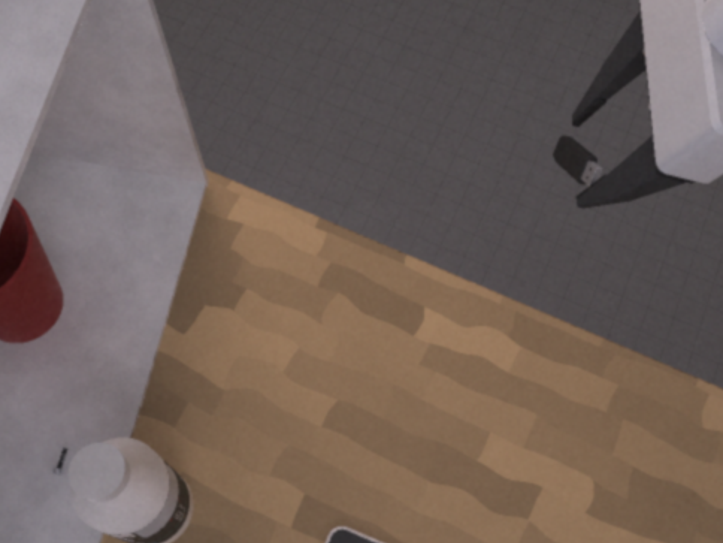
> Which of the two, point [587, 11] or point [575, 430], is further from the camera?
point [587, 11]
> Which of the two, point [60, 5] or point [136, 540], is further from the camera?
point [136, 540]
> Which of the two, point [200, 97] or the USB stick at pixel [577, 160], is further from the camera?
point [200, 97]
> Which of the two, point [239, 169] or the bottle at pixel [130, 492], is further from the camera?
point [239, 169]
